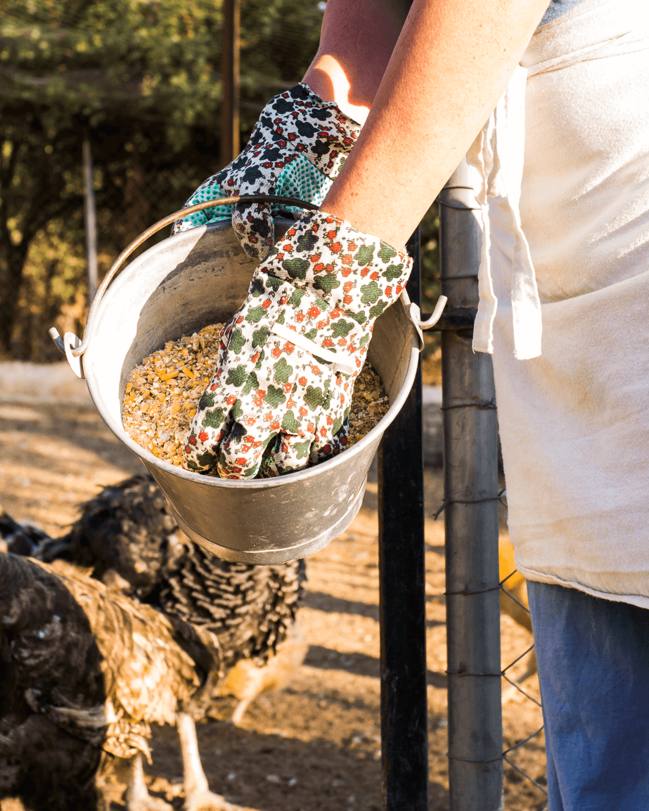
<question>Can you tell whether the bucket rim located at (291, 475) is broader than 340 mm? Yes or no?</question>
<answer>no</answer>
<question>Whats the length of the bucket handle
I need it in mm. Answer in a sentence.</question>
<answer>In the real world, the longest dimension of the bucket handle is about 329 mm.</answer>
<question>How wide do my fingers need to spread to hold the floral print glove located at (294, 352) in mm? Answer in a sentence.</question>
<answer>The real-world width of the floral print glove located at (294, 352) is close to 105 mm.</answer>
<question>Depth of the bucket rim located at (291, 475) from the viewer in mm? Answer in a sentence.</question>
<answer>The bucket rim located at (291, 475) has a depth from the camera of 830 mm.</answer>
